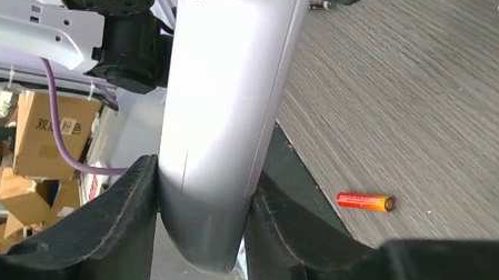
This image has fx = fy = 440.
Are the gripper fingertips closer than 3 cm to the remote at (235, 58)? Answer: no
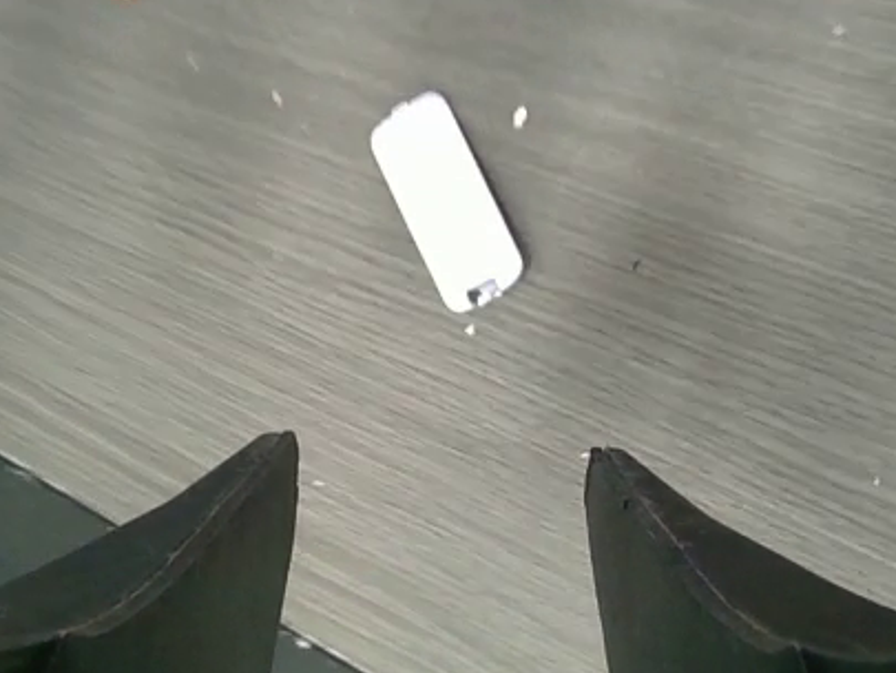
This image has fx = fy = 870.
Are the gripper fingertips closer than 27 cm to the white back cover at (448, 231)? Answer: yes
